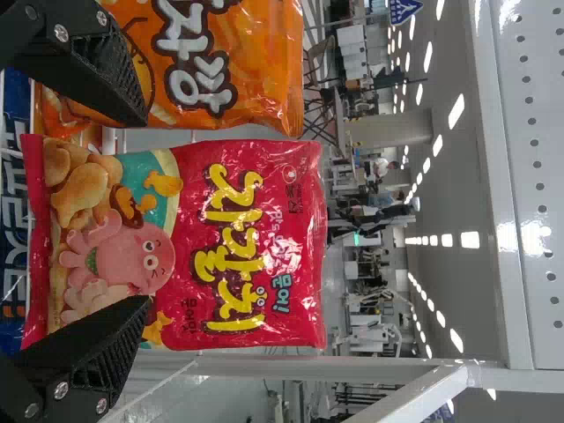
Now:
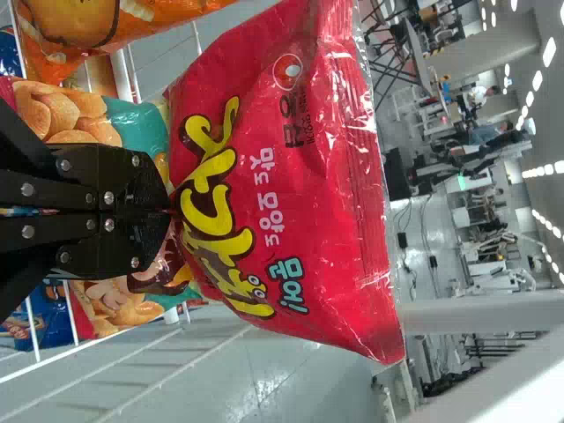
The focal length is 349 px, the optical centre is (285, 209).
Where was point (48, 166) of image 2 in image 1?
moved
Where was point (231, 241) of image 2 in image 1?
moved
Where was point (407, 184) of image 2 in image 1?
hidden
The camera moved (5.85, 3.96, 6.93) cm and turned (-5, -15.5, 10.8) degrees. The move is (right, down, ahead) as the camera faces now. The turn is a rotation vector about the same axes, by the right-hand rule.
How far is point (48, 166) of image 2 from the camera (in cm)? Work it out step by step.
Match in image 1: it moved, so can't triangulate
Depth by eye ≈ 10.8 cm
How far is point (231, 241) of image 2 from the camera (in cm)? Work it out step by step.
Match in image 1: it moved, so can't triangulate
Depth by eye ≈ 16.0 cm
